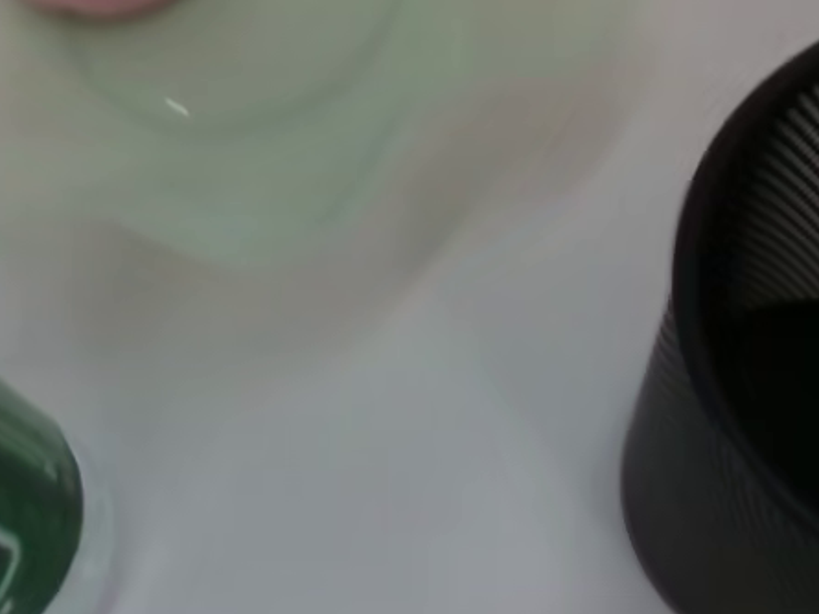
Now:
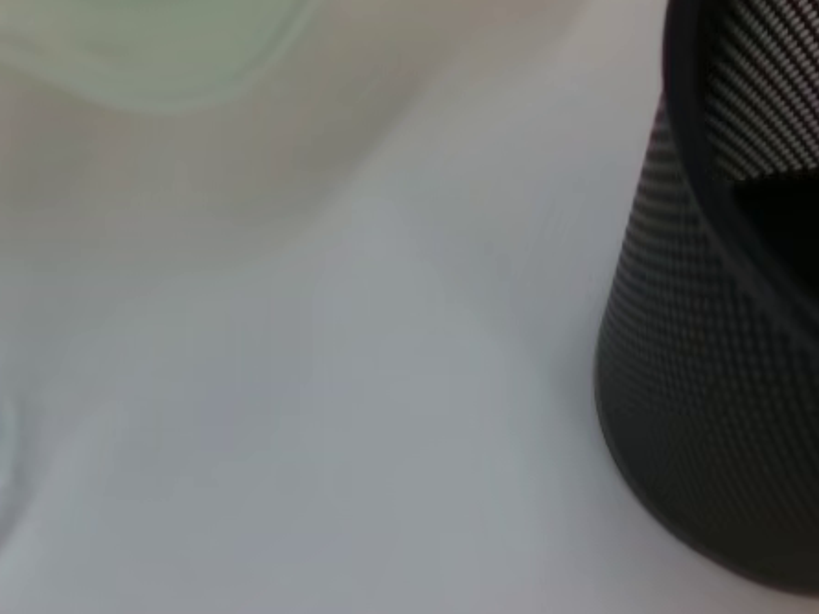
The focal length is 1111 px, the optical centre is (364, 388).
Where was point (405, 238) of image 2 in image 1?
[452, 352]
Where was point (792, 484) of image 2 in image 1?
[787, 606]
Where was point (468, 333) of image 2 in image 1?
[509, 440]
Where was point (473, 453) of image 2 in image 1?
[514, 549]
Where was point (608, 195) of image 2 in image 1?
[633, 316]
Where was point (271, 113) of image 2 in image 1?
[332, 238]
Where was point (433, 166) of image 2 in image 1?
[477, 287]
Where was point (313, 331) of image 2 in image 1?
[371, 437]
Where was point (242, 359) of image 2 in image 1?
[308, 461]
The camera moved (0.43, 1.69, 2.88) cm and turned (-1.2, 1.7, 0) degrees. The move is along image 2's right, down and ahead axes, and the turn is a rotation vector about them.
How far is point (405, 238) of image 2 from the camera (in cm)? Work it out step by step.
Same point in image 1: (452, 352)
Lens distortion: small
With the camera's turn undone = (452, 352) rotated by (1.2, -1.7, 0) degrees = (419, 329)
Shift in y = 329 - 238 = 91 px
Pixels from centre = 329 - 388 = -59 px
Depth = (focal length * move down - pixels from centre * move ahead) / shift = (1111 * 1.69 - (-59) * 2.88) / 91 = (1877.59 - (-169.92)) / 91 = 2047.51 / 91 = 22.5 cm
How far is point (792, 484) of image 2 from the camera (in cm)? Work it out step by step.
Same point in image 1: (787, 606)
Lens distortion: small
With the camera's turn undone = (787, 606) rotated by (1.2, -1.7, 0) degrees = (748, 580)
Shift in y = 580 - 484 = 96 px
Pixels from centre = 580 - 388 = 192 px
Depth = (focal length * move down - pixels from centre * move ahead) / shift = (1111 * 1.69 - 192 * 2.88) / 96 = (1877.59 - 552.96) / 96 = 1324.63 / 96 = 13.8 cm
